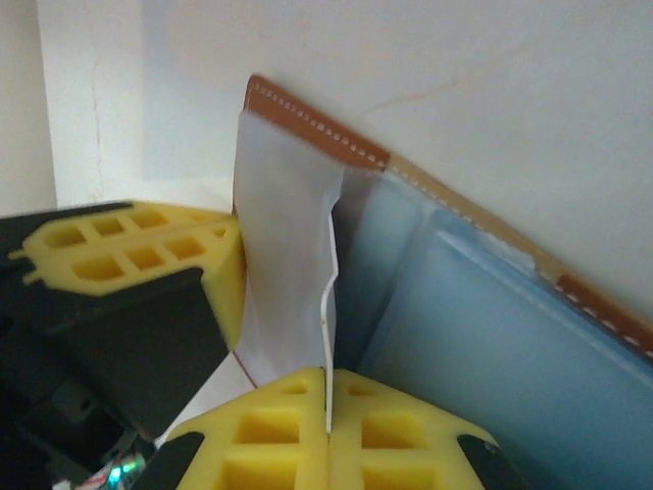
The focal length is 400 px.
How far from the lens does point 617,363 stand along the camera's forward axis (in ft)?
0.207

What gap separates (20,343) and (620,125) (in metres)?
0.117

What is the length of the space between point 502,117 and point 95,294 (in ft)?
0.308

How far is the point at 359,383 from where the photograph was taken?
0.271ft

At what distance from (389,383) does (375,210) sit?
0.139 ft

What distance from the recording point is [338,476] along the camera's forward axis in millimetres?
54

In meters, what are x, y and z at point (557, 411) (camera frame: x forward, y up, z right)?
(0.071, -0.030, 0.042)

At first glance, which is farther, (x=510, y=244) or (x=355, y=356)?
(x=355, y=356)

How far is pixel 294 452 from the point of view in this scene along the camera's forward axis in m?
0.059

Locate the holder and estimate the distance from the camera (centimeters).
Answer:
(317, 127), 10.8 centimeters

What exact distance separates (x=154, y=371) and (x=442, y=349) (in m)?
0.074

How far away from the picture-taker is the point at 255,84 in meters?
0.128

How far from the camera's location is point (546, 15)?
6.6 centimetres

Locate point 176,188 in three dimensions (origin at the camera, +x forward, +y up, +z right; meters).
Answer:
(0.191, 0.027, -0.071)

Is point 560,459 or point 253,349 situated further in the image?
point 253,349

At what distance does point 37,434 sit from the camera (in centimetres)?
9.5

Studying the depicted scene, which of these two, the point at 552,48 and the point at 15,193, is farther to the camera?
the point at 15,193

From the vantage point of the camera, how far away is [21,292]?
0.290ft
